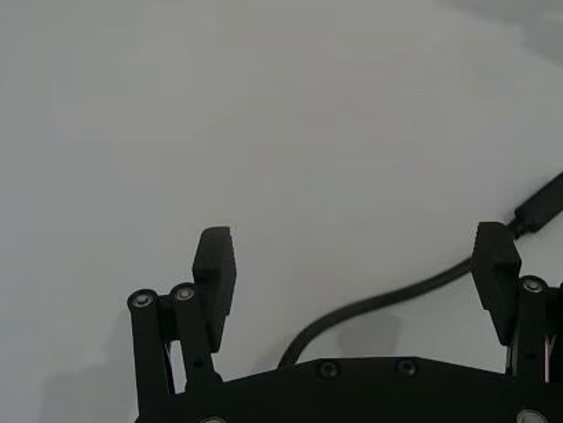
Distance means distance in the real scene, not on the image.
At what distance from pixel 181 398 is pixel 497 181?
16.0cm

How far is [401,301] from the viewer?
7.76 inches

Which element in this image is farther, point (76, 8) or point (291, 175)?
point (76, 8)

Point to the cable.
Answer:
(373, 303)

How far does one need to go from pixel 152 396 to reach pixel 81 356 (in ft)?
0.284

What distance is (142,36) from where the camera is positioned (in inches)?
10.90

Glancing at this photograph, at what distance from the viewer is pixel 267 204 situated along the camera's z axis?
0.730ft

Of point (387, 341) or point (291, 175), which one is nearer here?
point (387, 341)

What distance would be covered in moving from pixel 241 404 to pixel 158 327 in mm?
47

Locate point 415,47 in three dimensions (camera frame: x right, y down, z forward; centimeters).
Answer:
(6.4, -7.9, 25.5)

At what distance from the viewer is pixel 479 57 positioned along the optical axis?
0.248 metres

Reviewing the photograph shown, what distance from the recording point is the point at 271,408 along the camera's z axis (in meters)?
0.104

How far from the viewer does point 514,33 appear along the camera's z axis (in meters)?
0.253

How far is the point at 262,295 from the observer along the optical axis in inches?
8.05

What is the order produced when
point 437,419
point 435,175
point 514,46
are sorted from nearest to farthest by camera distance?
point 437,419
point 435,175
point 514,46

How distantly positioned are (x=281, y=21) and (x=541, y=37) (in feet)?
0.423

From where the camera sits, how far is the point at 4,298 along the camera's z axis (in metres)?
0.215

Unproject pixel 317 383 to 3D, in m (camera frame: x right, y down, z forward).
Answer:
(0.007, 0.034, 0.108)
